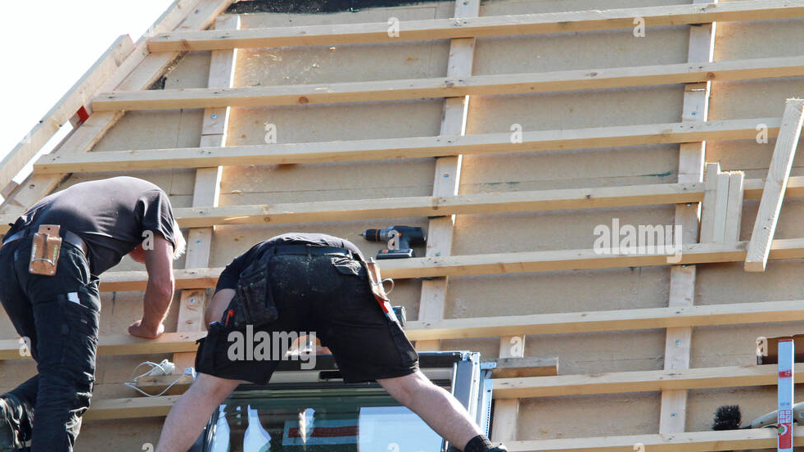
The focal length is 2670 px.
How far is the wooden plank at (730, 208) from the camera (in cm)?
1178.1
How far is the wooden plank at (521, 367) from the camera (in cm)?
1134.4
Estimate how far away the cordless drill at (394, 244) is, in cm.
1233.6
